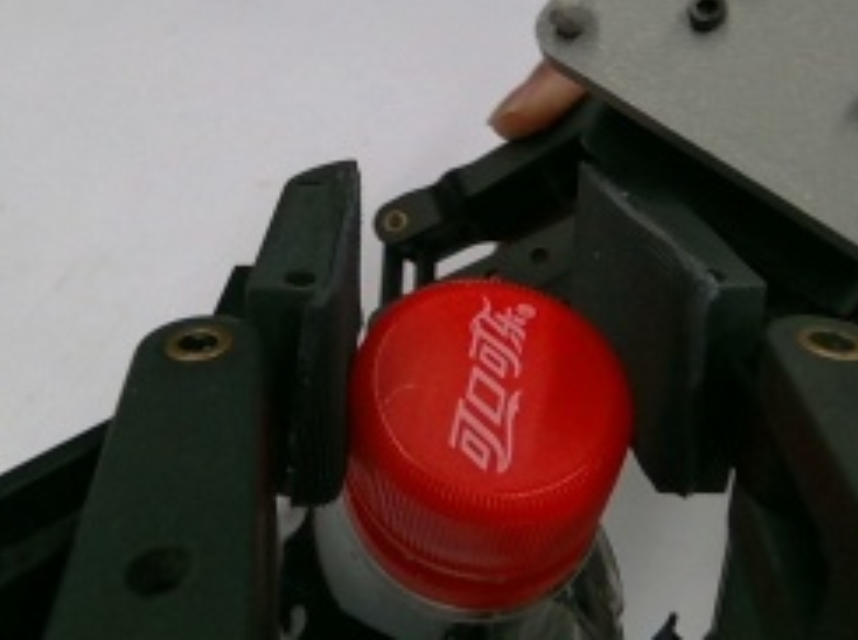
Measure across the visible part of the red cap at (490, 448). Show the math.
True size ≈ 3.0 cm
Edges: (350, 408), (616, 484)
Size in the image = sqrt((616 - 350)^2 + (484 - 408)^2) = 277 px
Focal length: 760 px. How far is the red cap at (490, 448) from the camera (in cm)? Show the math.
Depth = focal length * true size / size in the image = 760 * 3.0 / 277 = 8.2 cm
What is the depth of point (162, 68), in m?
0.406
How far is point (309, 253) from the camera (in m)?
0.087
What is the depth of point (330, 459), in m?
0.084
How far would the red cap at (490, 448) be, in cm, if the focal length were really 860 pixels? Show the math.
Depth = focal length * true size / size in the image = 860 * 3.0 / 277 = 9.3 cm
